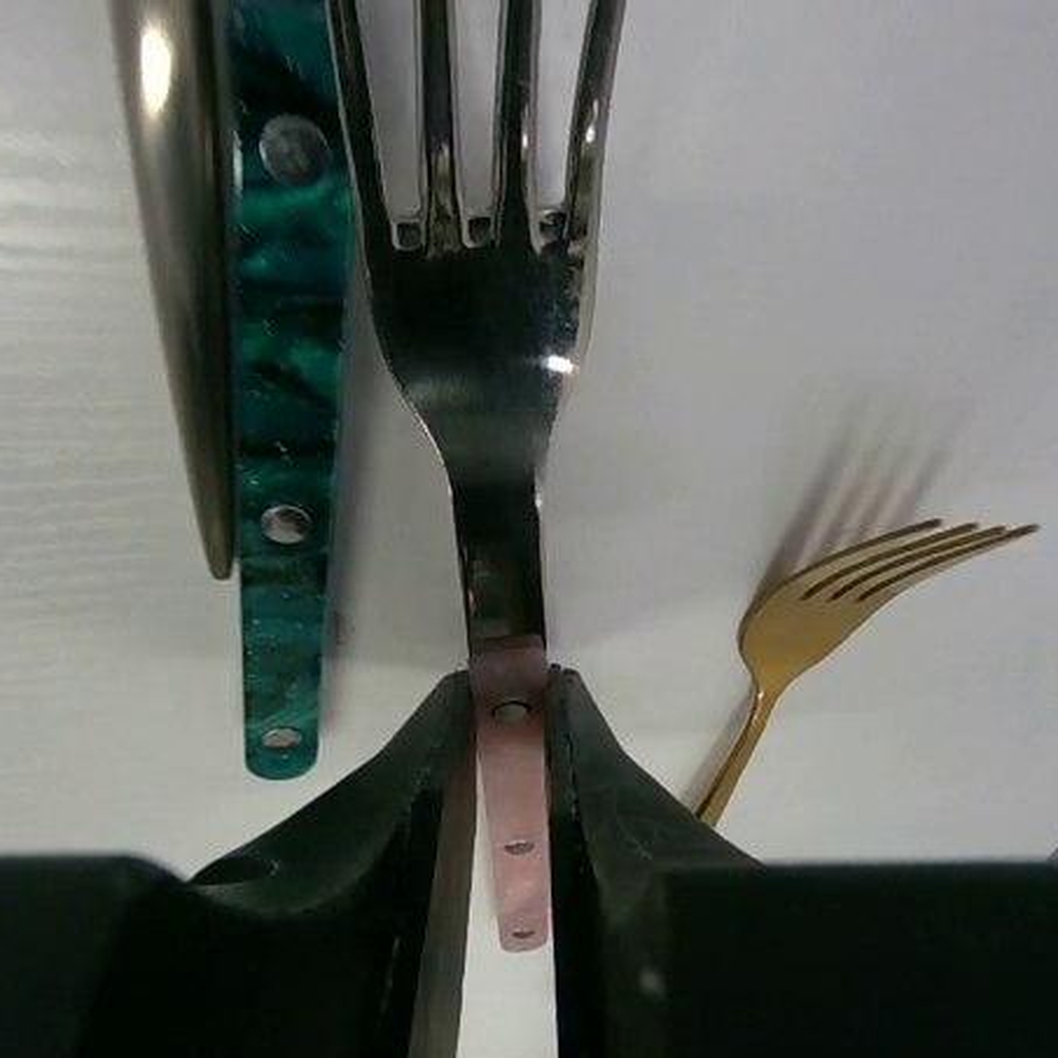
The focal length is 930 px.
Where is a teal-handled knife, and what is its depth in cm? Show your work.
Location: (286, 468)
Edge pixels: (233, 390), (341, 388)
Span in the image = √((341 - 233)² + (390 - 388)²) = 108 px
Physical span ≈ 1.2 cm
Depth = focal length · physical span / span in the image = 930 · 1.2 / 108 = 10.3 cm
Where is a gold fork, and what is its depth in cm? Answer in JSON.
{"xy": [846, 603], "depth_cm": 16.4}
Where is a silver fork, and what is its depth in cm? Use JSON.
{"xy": [491, 398], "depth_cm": 10.7}
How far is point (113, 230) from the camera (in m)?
0.098
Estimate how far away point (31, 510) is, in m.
0.119
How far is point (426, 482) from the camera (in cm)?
13.0
